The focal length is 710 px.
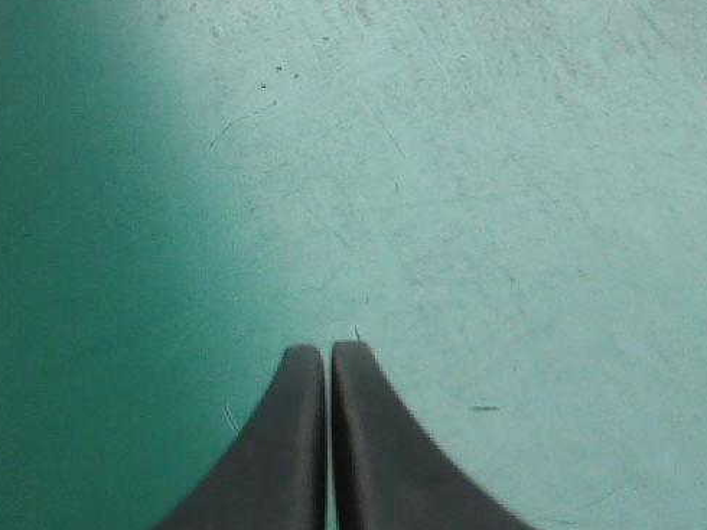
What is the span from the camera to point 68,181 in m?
0.32

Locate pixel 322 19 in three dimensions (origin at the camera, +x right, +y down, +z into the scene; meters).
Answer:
(-0.016, -0.129, 0.365)

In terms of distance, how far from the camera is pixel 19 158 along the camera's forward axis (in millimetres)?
328

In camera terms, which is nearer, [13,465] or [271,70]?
[13,465]

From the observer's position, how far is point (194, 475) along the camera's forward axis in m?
0.25

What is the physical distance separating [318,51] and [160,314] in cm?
15.7

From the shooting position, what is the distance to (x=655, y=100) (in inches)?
12.73

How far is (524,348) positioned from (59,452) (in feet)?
0.56

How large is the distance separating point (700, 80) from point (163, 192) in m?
0.25

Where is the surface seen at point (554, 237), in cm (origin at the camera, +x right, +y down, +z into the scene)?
(8.0, -1.1, 29.0)

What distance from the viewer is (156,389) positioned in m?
0.27

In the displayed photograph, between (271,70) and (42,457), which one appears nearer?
(42,457)

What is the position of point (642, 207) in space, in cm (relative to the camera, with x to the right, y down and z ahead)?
(11.6, -2.4, 29.5)

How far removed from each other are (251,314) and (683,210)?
177 millimetres

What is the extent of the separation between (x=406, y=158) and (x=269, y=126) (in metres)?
0.07

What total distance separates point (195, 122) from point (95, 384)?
0.433 feet

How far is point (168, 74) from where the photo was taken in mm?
352

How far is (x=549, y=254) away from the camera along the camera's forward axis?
0.938 ft

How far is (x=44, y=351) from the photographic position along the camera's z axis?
10.88 inches

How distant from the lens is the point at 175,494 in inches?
9.73
